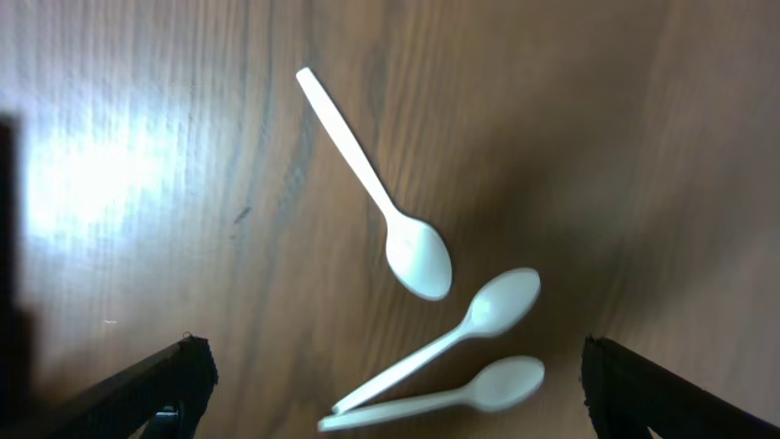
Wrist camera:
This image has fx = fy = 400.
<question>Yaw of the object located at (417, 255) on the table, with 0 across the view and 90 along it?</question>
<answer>64°.</answer>
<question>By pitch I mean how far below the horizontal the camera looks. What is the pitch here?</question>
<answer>75°.</answer>
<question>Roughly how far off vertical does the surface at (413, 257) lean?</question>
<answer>89°.</answer>
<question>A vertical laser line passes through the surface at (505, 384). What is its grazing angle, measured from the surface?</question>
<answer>89°.</answer>
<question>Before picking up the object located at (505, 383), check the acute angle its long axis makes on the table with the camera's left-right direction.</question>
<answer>12°.</answer>
